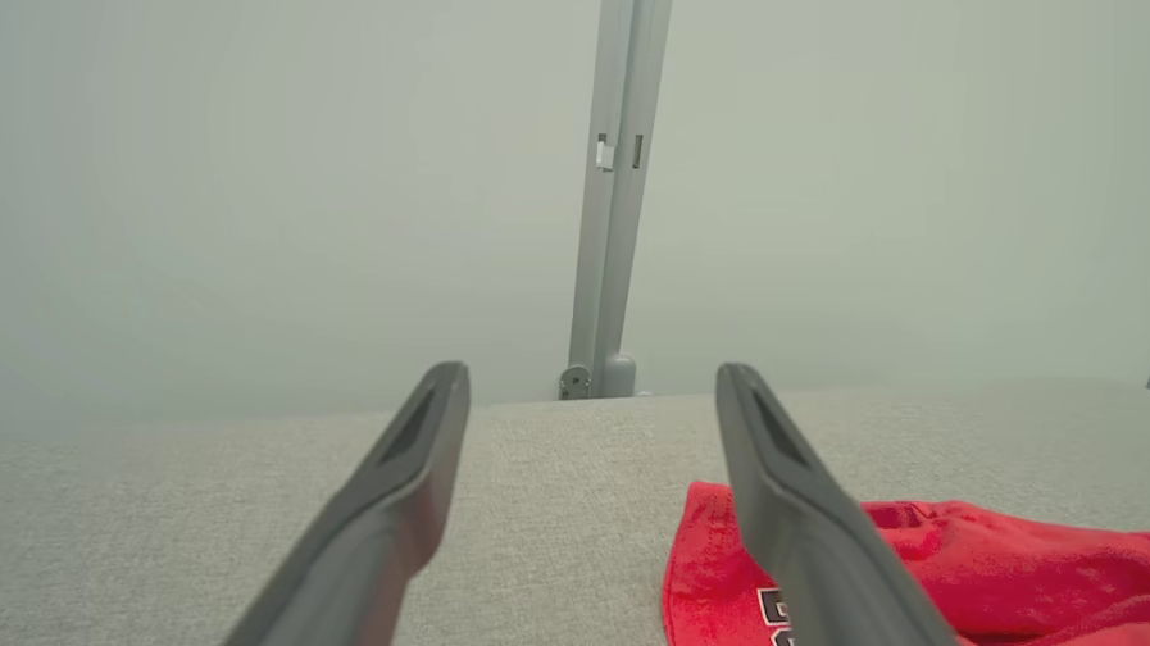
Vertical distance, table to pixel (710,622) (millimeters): 0
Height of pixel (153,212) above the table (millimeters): 63
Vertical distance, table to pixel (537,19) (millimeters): 248
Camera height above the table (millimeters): 206
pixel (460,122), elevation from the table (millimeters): 155
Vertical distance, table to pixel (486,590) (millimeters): 0
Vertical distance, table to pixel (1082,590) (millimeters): 77
